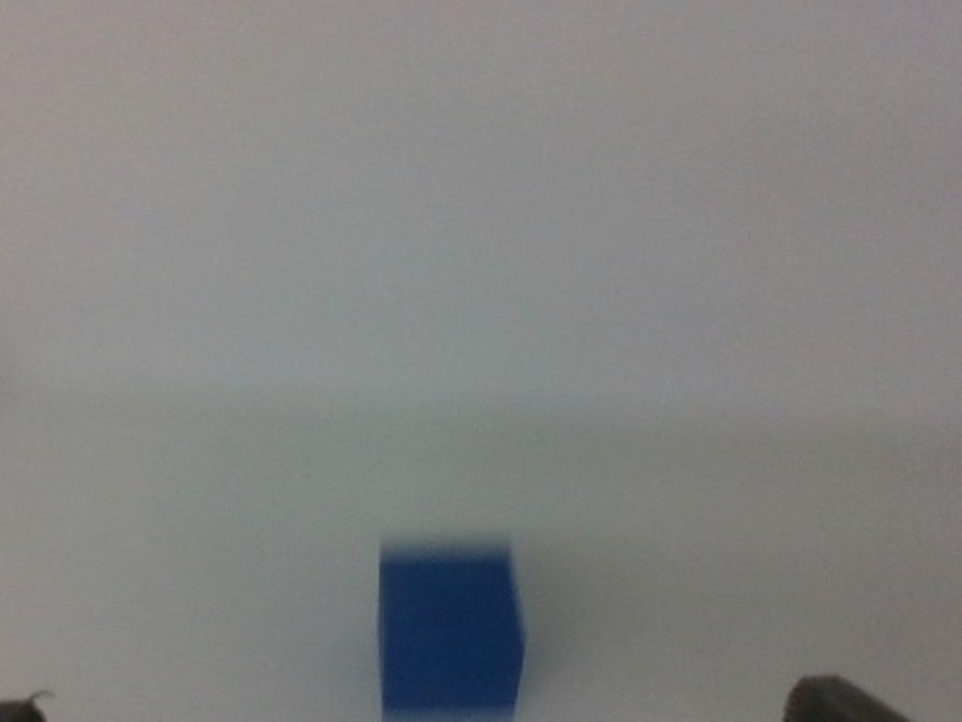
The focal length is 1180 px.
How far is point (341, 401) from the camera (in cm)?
58.0
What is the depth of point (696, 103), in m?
0.47
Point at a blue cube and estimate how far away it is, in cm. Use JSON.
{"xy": [453, 644], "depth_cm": 41.5}
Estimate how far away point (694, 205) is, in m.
0.50
